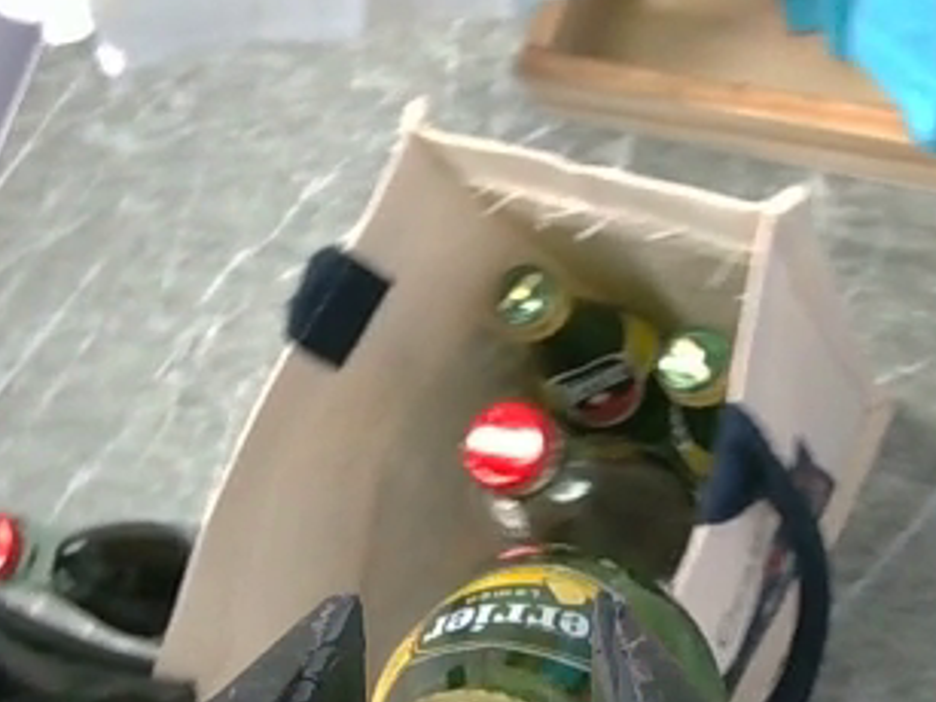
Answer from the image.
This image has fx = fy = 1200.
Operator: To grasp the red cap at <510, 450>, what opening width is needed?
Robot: Roughly 1.1 in.
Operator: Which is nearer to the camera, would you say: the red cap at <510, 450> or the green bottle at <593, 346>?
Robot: Should be the red cap.
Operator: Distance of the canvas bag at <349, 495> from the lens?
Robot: Depth: 19.4 in.
